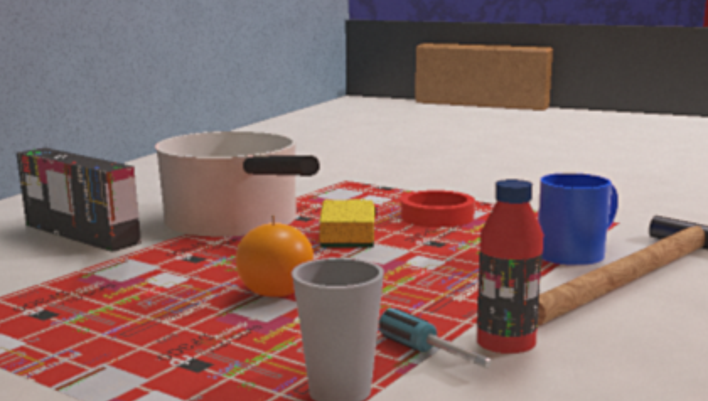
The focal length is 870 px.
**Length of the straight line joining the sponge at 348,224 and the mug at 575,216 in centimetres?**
24.7 centimetres

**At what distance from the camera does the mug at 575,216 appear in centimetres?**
90.2 centimetres

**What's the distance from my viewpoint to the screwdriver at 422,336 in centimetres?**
69.6 centimetres

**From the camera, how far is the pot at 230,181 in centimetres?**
101.1 centimetres

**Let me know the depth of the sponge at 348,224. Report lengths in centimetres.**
97.2 centimetres

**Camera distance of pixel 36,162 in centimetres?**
103.2 centimetres

